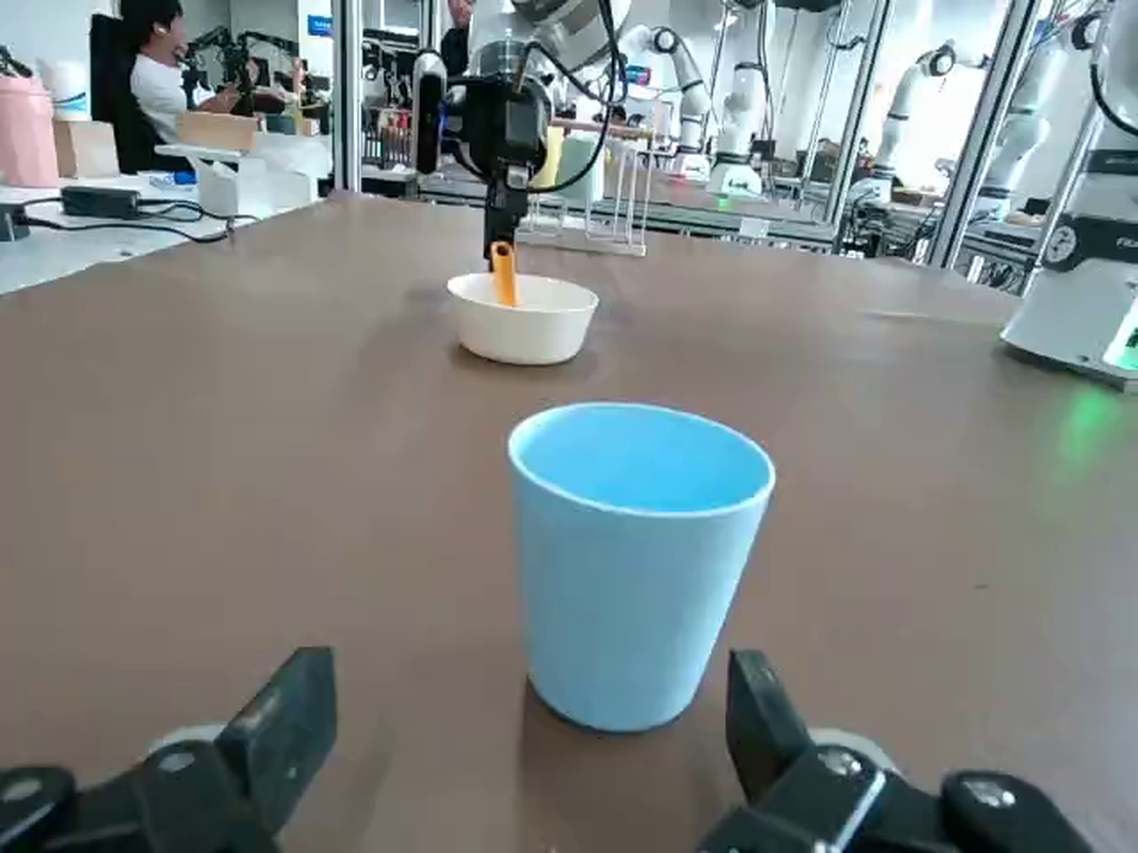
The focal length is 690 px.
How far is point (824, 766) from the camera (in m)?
0.096
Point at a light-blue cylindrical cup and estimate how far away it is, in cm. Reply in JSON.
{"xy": [642, 581], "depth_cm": 17.8}
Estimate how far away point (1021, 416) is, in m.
0.552
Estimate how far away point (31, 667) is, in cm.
21.1
